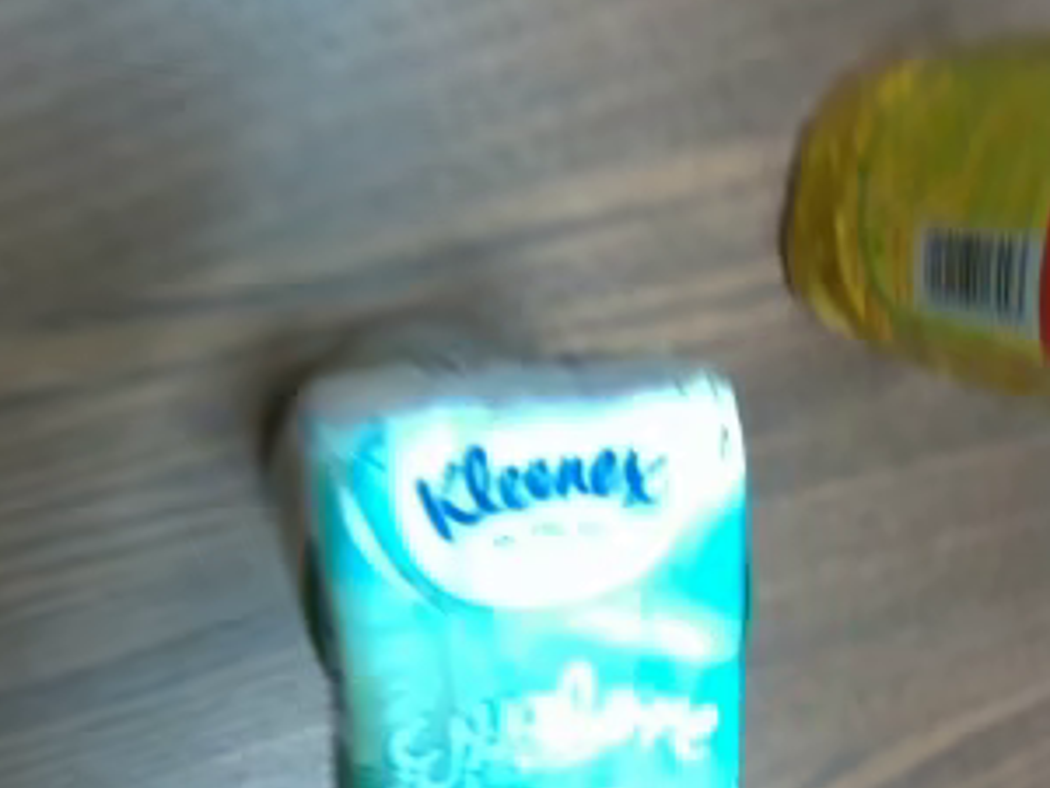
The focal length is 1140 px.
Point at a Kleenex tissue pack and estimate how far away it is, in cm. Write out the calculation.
Location: (516, 495)
Edges: (335, 675), (743, 610)
Size in the image = √((743 − 335)² + (675 − 610)²) = 413 px
Actual size ≈ 5.1 cm
Depth = focal length × actual size ÷ size in the image = 1140 × 5.1 ÷ 413 = 14.1 cm
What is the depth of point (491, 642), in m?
0.134
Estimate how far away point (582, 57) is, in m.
0.228
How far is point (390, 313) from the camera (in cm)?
23.5
